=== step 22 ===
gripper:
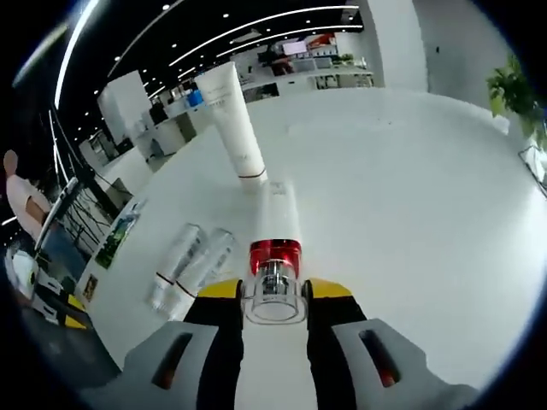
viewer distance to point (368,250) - 6.3 in
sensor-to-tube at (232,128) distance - 8.0 in
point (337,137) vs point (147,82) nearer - point (337,137)
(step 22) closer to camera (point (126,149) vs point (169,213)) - point (169,213)
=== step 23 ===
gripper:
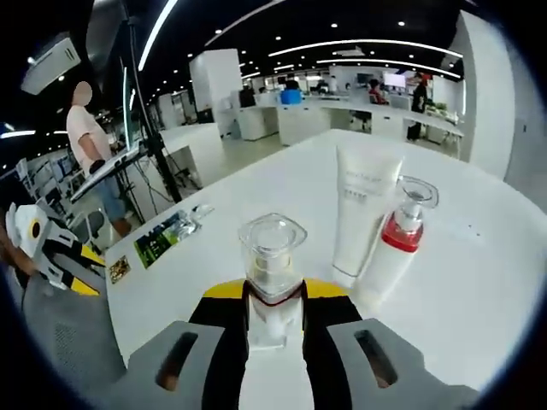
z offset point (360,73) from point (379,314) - 140.5 in
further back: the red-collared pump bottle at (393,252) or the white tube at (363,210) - the white tube
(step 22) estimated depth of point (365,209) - 7.7 in
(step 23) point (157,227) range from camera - 14.7 in
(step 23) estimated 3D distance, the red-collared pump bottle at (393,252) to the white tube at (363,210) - 1.8 in
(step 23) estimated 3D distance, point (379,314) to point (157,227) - 18.7 in
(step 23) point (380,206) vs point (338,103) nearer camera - point (380,206)
